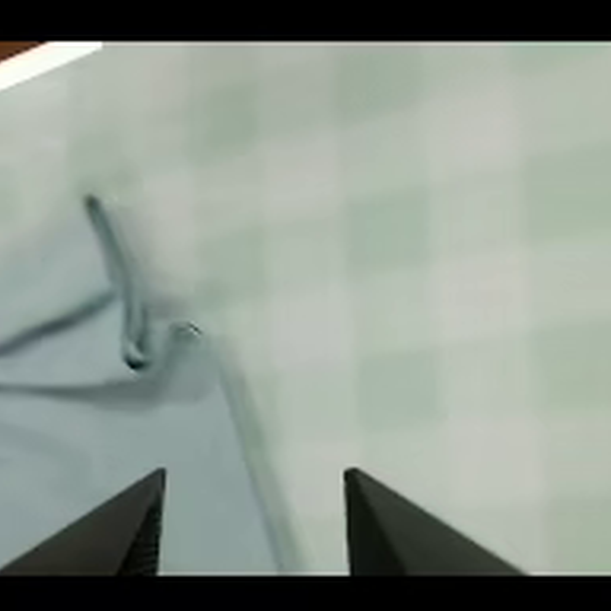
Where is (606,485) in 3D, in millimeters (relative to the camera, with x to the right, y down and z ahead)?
(127, 76, 316)

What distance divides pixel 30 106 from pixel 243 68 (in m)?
0.14

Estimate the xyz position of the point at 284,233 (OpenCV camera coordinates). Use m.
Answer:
(-0.011, -0.036, 0.374)

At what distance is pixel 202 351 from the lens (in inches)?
15.29

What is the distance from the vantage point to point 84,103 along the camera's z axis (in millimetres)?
426

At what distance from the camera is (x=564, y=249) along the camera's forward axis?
12.83 inches

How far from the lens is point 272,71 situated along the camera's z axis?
0.38m

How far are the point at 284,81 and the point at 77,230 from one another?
148 millimetres

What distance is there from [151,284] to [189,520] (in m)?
0.13

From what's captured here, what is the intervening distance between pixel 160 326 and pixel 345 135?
14.1cm

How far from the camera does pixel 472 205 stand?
0.34m

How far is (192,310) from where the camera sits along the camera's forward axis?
1.287 ft

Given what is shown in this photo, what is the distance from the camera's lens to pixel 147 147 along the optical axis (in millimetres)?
408

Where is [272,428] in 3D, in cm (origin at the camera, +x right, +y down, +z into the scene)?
(-1.7, 6.3, 37.0)

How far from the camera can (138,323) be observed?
0.41 metres

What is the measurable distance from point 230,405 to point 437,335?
11.3 centimetres

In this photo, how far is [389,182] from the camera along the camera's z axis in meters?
0.36
